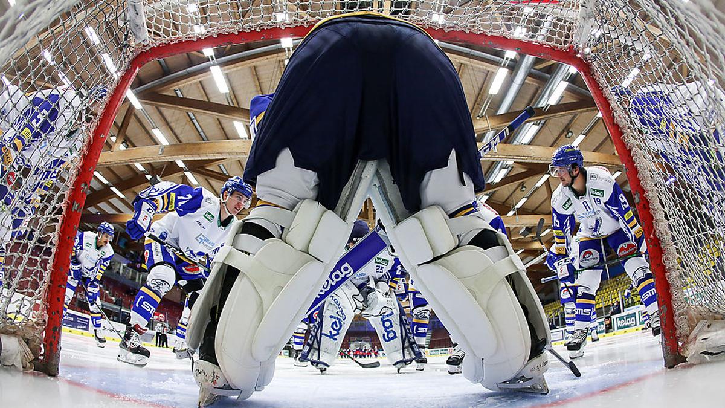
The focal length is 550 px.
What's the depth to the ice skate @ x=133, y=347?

~365 cm

